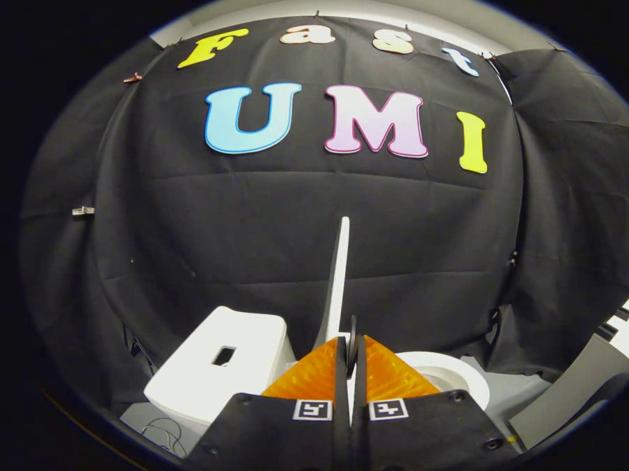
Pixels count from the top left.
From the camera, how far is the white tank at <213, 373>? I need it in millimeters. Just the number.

299

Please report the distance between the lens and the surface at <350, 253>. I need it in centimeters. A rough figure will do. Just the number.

80

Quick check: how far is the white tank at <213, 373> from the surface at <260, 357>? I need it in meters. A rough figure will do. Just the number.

0.11

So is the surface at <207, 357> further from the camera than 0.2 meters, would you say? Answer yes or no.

Yes.

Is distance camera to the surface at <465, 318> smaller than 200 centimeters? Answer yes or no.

Yes.

